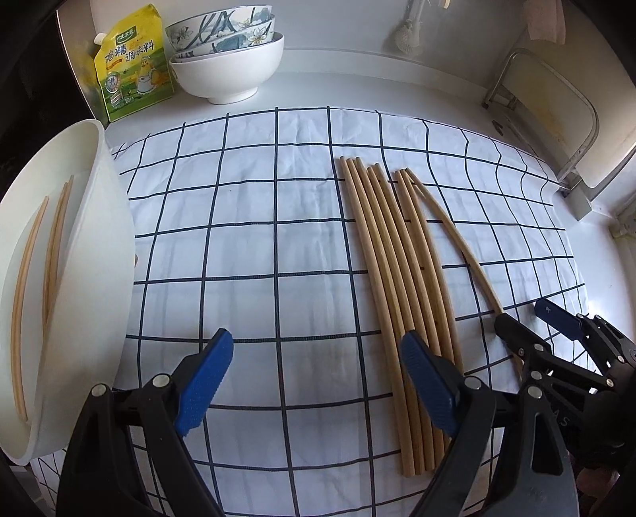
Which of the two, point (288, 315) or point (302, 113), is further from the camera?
point (302, 113)

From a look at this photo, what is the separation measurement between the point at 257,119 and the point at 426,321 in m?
0.214

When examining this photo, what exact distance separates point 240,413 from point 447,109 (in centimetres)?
43.2

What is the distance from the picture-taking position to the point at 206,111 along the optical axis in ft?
0.746

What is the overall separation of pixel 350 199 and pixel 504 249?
148mm

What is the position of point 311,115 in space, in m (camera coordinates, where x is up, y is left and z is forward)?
(0.136, 0.006, 0.191)

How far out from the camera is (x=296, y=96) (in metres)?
0.245

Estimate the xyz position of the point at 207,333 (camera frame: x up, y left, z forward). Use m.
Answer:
(-0.039, 0.065, 0.131)

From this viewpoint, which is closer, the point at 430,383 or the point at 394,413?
the point at 430,383

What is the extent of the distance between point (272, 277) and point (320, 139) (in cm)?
13.0

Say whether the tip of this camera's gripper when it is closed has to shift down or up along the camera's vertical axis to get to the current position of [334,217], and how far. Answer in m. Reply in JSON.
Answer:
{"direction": "up", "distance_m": 0.069}

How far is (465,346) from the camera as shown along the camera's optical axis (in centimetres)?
13.8

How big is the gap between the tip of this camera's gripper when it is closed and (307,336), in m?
0.008

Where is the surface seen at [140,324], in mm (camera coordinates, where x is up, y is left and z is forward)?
(-39, 117, 128)

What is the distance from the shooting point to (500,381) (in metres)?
0.127

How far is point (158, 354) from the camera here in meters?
0.122

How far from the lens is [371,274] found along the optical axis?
0.151 m

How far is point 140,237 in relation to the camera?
6.03 inches

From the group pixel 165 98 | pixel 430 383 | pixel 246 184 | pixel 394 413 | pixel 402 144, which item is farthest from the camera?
pixel 165 98

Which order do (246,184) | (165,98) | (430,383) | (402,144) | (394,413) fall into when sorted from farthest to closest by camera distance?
1. (165,98)
2. (402,144)
3. (246,184)
4. (394,413)
5. (430,383)

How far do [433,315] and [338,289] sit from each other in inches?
2.51

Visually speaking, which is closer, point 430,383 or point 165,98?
point 430,383

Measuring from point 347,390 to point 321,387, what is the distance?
15mm

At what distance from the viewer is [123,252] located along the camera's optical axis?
0.374ft

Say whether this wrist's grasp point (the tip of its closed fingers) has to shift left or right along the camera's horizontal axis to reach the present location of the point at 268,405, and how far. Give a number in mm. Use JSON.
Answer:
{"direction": "left", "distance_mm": 26}

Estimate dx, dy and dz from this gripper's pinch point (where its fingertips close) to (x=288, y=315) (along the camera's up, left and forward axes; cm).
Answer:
(0.7, 1.6, 0.8)

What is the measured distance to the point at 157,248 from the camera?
5.93 inches
